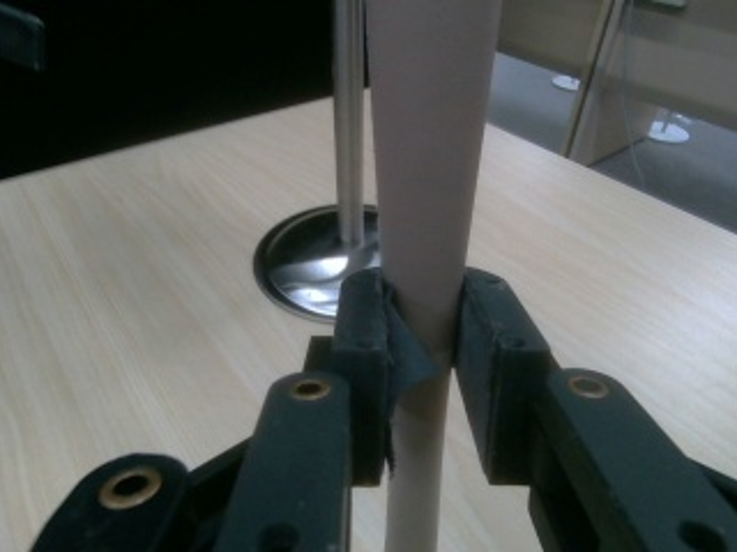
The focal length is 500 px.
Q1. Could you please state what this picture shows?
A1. The picture shows a dark robotic gripper holding a pale cylindrical object in front of a metal stand on a light wooden table.

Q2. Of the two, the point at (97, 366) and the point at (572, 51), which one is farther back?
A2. The point at (572, 51)

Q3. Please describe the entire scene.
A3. A dark two-fingered gripper grasps a pale, upright cylindrical object over a light wood-grain tabletop. Behind it, a metal pole rises from a shiny round base on the table. A black area fills the upper left, while a grey floor and white round bases are visible at the upper right.

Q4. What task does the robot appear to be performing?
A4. The gripper appears to be holding a pale, upright cylindrical object above a table.

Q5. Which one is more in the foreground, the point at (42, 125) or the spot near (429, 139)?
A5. The spot near (429, 139)

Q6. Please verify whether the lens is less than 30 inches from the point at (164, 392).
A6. Yes

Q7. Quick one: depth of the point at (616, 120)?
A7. Approx. 70.4 inches

